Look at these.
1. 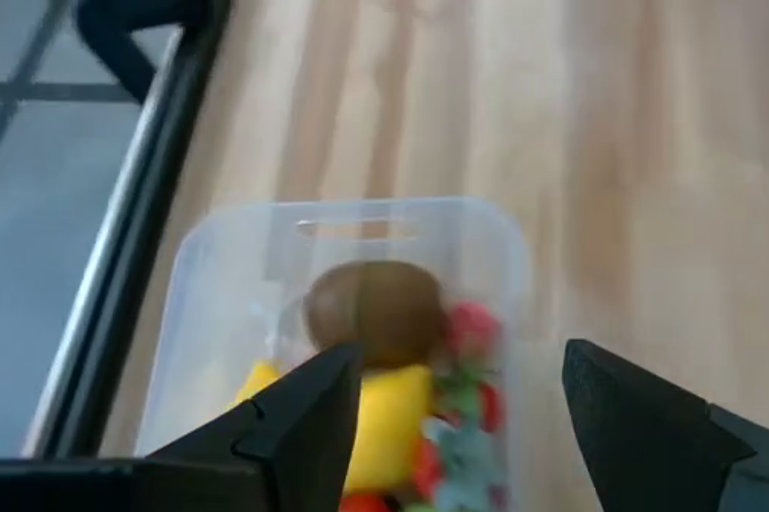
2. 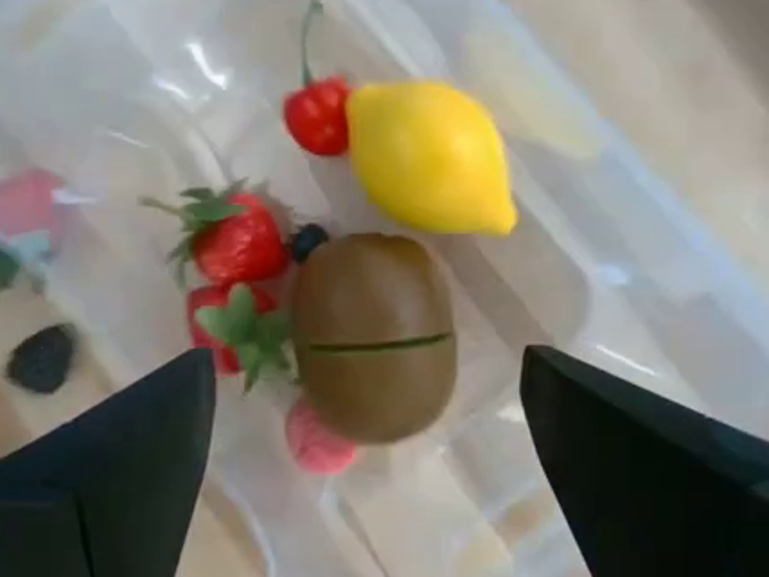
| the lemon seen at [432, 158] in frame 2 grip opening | 0.047m |
